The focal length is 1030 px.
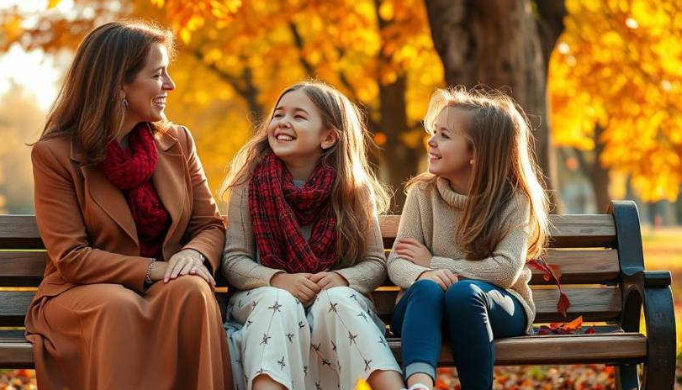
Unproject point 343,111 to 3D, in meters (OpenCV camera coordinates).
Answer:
(0.01, -0.35, 4.35)

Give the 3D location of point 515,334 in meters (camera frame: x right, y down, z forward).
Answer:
(0.68, 0.55, 4.07)

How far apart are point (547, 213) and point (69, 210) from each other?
2007mm

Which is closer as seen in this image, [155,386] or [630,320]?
[155,386]

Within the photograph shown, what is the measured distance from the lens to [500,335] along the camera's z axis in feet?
13.1

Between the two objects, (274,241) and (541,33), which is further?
(541,33)

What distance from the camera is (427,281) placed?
3.93 metres

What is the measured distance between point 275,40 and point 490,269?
12712mm

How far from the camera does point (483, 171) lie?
426cm

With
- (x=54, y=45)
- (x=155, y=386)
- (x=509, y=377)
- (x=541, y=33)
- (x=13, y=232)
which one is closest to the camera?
(x=155, y=386)

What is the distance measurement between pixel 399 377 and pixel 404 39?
9.11 m

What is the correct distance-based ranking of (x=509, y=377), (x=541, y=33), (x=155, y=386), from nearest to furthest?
(x=155, y=386)
(x=509, y=377)
(x=541, y=33)

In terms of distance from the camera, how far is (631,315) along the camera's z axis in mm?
4463

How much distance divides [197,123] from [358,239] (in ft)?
76.4

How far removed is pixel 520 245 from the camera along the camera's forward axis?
416cm

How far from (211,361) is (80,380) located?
55 cm

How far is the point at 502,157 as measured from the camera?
4268 millimetres

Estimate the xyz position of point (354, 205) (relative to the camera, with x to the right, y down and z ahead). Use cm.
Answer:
(6, 4, 426)

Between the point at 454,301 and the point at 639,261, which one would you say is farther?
the point at 639,261

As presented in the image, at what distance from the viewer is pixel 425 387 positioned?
3.53m

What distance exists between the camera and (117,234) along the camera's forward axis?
403 centimetres

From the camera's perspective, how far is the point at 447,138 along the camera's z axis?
428 centimetres

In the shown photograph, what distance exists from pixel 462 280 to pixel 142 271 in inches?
48.6
